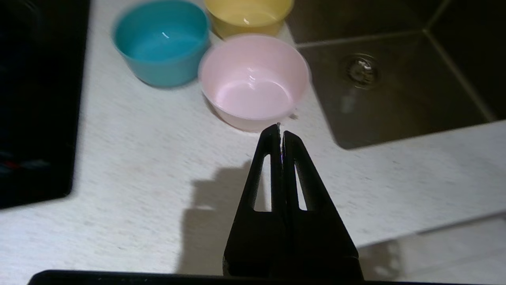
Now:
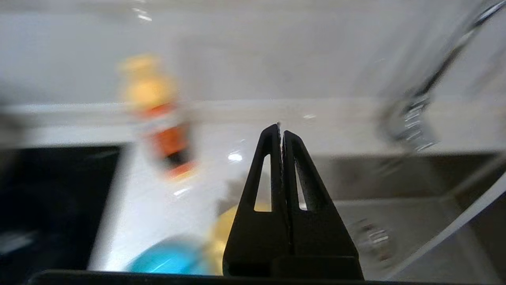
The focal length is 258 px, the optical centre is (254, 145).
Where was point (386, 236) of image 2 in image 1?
[369, 66]
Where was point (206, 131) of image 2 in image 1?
out of view
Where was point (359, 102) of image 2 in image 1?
out of view
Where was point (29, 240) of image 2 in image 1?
out of view
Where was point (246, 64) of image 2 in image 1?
out of view
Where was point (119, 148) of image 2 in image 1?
out of view
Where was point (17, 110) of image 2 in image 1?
out of view
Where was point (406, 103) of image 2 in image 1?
out of view
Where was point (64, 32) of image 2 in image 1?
out of view
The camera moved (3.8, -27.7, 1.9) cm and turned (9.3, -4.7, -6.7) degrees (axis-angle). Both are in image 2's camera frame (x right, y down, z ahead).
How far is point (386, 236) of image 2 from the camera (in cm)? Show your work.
In image 1: (369, 66)
Lens distortion: small
Corrected for the turn = (369, 66) rotated by (-9.3, 4.7, 6.7) degrees = (397, 123)
Shift in y = 123 - 236 = -113 px
Pixels from centre = 123 - 145 = -22 px
Depth = (focal length * move down - pixels from centre * move ahead) / shift = (258 * (-27.7) - (-22) * 1.9) / (-113) = (-7146.6 - (-41.8)) / (-113) = -7104.8 / (-113) = 62.9 cm
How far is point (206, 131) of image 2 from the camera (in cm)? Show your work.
In image 1: out of view, so can't triangulate
Depth ≈ 51.2 cm
